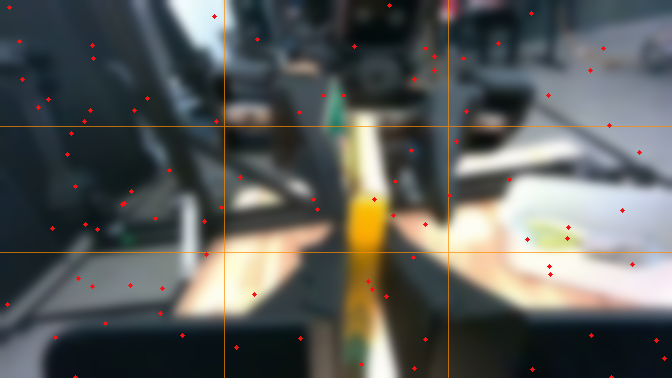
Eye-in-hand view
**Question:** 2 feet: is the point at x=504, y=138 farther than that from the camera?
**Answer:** no

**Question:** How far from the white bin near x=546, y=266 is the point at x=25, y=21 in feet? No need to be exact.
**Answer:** ~10 feet

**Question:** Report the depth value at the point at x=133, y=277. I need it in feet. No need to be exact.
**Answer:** ~7 feet

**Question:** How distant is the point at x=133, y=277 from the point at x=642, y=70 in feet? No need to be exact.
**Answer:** ~16 feet

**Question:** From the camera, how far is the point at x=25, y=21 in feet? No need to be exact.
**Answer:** ~7 feet

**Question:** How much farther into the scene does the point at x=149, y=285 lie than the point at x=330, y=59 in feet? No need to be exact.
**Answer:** ~6 feet

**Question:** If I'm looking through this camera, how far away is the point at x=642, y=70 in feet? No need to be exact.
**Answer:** ~11 feet

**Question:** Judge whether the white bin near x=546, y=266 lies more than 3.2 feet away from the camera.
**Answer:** no

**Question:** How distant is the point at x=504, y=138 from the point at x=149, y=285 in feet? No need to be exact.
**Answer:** ~7 feet

